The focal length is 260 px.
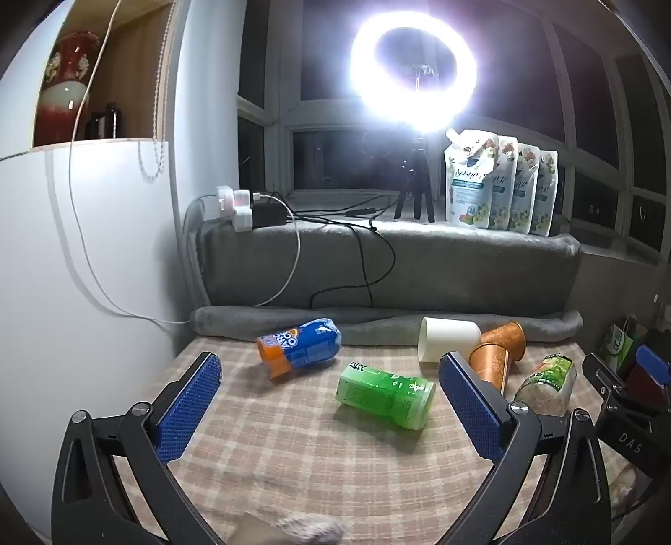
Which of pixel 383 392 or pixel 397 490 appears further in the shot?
pixel 383 392

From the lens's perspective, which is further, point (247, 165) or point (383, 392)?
point (247, 165)

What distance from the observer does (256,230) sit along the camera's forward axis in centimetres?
44.2

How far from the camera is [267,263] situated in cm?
45.8

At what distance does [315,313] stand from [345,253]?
0.388ft

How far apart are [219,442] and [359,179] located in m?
1.140

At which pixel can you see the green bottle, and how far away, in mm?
(383, 392), 277 mm

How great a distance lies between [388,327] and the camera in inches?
16.91

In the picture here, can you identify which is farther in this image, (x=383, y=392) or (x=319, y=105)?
(x=319, y=105)

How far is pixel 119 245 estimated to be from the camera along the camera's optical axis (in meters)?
0.305

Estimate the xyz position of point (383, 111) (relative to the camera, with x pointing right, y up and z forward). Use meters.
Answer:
(0.106, 0.333, 0.428)

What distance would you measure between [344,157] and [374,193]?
0.218 metres

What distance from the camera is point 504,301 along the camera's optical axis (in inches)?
16.98

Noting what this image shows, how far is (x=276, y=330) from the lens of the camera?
17.52 inches

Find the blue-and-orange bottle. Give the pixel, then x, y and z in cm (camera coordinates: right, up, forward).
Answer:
(299,347), at (-4.5, -9.9, 36.0)

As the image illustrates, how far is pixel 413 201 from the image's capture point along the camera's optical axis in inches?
19.59

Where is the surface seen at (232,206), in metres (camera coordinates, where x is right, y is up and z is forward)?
(-0.171, 0.127, 0.419)

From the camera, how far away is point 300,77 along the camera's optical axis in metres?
0.899

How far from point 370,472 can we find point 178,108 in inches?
26.68
